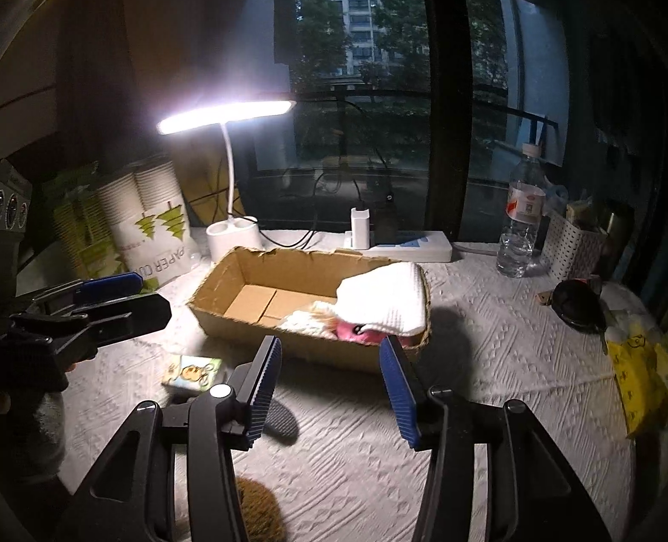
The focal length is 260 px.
In the actual world, the cloth at column 483, row 356 is how far from the surface at column 360, row 256? Give it in metres. A rough figure will do. Just the number.
Answer: 0.20
Let me know the depth of the surface at column 360, row 256. Give it in metres. A rough figure will do. Just the number.
Answer: 0.32
distance from the surface at column 162, row 143 to the surface at column 397, row 144? Give it in metres. A rough figure will do. Just the number.
Answer: 0.49
Tell me the distance from the viewpoint to the cloth at column 483, row 356. Give it in metres. A rough figure will do. Just the number.
Answer: 0.26
What's the depth of the surface at column 243, row 404 in this frame? Give it in metres. A rough figure will do. Just the number.
Answer: 0.07
checking depth order, the surface at column 436, row 172 or the surface at column 475, row 347 nearer the camera?
Answer: surface at column 475, row 347
